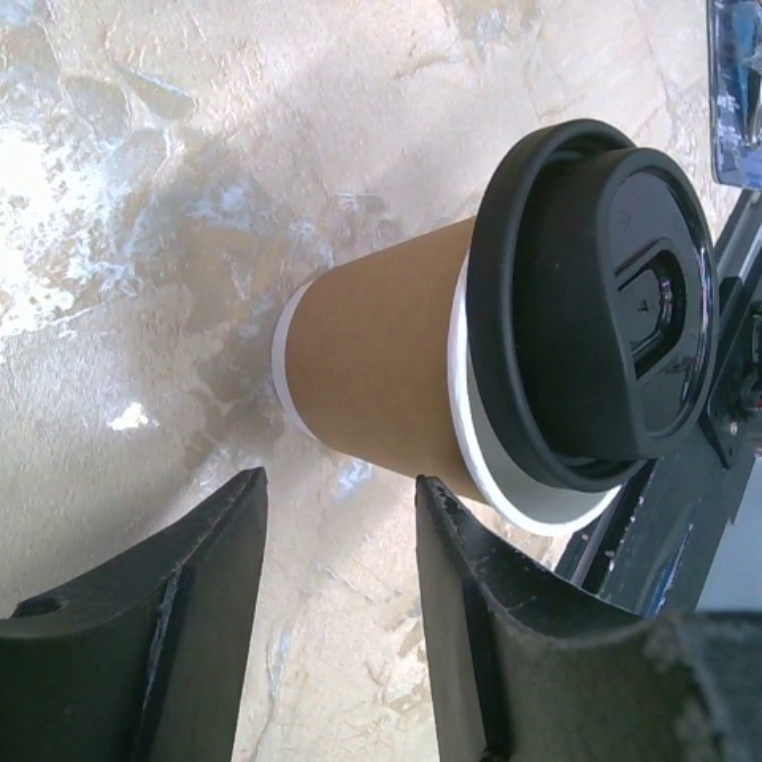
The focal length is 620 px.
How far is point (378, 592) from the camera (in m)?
0.238
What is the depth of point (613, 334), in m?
0.117
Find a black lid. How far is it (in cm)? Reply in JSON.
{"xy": [591, 297], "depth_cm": 11.8}
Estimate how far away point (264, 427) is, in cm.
20.3
